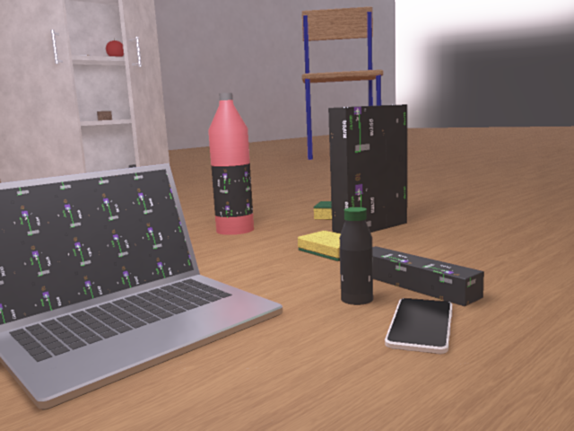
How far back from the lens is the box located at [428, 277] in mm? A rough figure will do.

706

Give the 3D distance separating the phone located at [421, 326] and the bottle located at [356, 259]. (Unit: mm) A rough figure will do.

127

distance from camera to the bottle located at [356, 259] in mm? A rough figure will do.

677

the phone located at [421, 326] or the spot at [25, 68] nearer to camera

phone located at [421, 326]

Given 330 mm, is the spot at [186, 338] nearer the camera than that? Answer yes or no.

No

